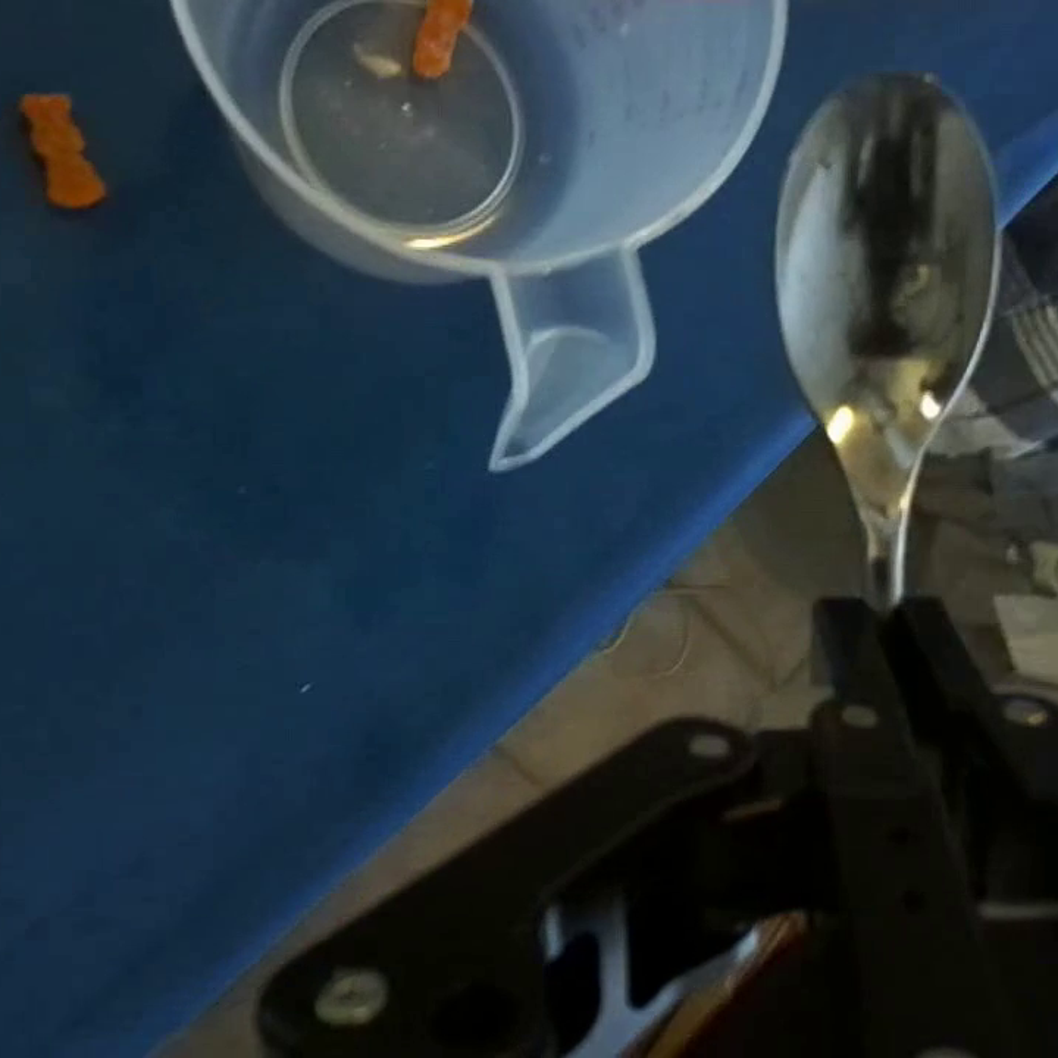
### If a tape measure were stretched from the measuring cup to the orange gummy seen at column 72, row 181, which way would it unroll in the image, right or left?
Left

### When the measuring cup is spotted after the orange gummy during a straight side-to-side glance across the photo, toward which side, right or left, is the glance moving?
Right

